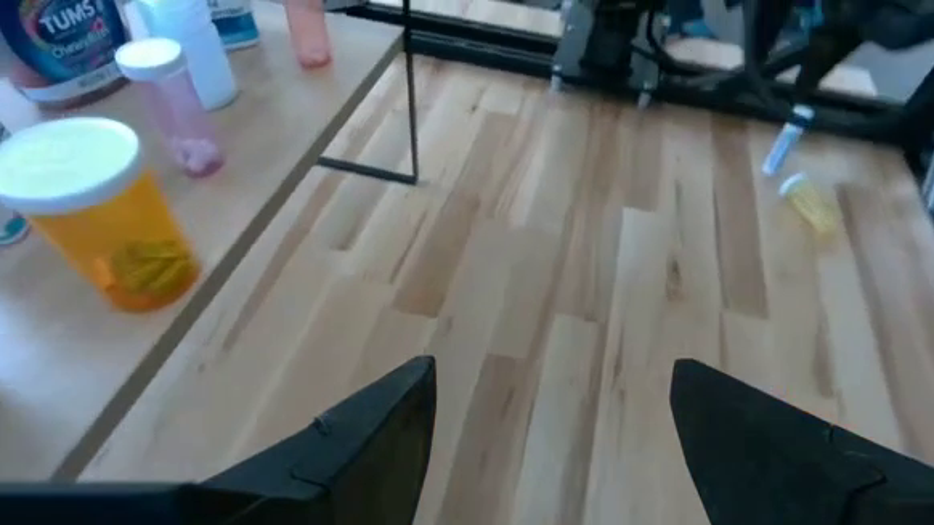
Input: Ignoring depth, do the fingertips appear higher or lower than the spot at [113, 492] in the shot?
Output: higher
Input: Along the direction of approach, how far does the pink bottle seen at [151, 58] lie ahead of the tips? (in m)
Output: 0.152
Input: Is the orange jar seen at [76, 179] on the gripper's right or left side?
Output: left
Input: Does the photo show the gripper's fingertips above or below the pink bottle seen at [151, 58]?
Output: below
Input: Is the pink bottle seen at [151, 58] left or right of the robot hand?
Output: left
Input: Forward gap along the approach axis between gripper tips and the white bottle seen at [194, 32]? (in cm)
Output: 21.2
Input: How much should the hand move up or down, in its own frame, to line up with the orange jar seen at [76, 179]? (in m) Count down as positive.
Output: -0.033
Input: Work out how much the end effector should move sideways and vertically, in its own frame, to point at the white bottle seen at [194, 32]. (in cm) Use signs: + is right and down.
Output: [-18.5, -9.3]
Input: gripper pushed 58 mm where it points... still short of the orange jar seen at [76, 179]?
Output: yes
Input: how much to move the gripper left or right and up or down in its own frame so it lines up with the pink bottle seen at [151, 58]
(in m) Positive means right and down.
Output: [-0.172, -0.075]
